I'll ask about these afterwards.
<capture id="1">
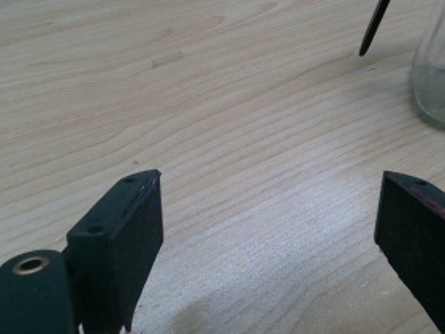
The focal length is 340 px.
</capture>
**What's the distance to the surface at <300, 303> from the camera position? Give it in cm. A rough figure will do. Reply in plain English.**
The surface at <300, 303> lies at roughly 12 centimeters from the camera.

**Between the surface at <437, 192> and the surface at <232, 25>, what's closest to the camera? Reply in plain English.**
From the camera's viewpoint, the closer of the surface at <437, 192> and the surface at <232, 25> is the surface at <437, 192>.

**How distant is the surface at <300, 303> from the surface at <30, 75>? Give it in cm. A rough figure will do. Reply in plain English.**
A string stretched from the surface at <30, 75> to the surface at <300, 303> would measure 21 centimeters.

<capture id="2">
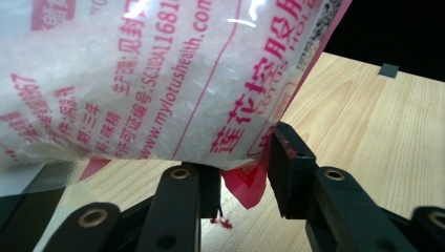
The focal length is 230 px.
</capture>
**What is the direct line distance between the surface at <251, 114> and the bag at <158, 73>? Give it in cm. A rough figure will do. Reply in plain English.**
Straight-line distance, the surface at <251, 114> to the bag at <158, 73>: 3 centimeters.

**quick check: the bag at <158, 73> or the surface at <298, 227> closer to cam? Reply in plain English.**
Comparing the bag at <158, 73> with the surface at <298, 227>, the nearer to the camera is the bag at <158, 73>.

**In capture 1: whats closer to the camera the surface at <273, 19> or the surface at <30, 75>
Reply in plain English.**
From the camera's viewpoint, the closer of the surface at <273, 19> and the surface at <30, 75> is the surface at <30, 75>.

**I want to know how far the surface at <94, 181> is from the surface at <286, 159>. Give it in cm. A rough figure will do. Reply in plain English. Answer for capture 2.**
The vector from the surface at <94, 181> to the surface at <286, 159> has a length of 15 centimeters.

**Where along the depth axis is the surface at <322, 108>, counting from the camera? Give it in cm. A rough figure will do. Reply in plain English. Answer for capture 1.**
Relative to the camera, the surface at <322, 108> sits at a depth of 19 centimeters.

